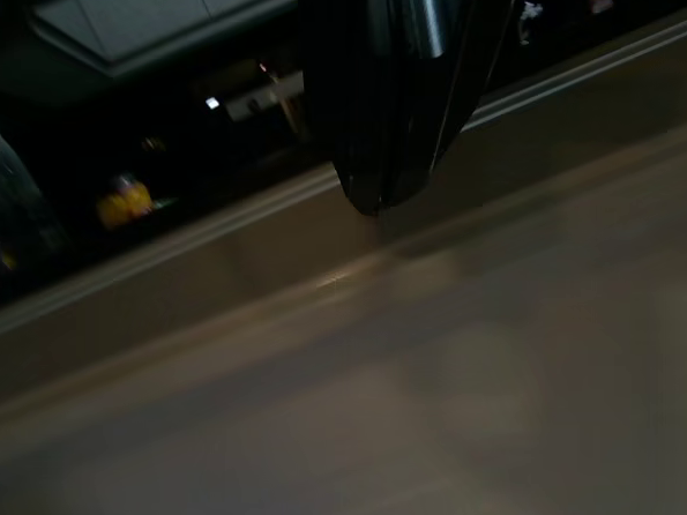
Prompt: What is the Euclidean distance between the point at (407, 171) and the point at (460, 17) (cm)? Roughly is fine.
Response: Looks like 3 cm.

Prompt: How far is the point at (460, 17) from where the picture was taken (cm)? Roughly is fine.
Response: Close to 7 cm.

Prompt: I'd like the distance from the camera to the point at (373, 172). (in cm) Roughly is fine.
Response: Around 9 cm.

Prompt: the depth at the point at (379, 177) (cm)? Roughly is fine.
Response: About 9 cm.

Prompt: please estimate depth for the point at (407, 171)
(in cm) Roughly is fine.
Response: That's 9 cm.

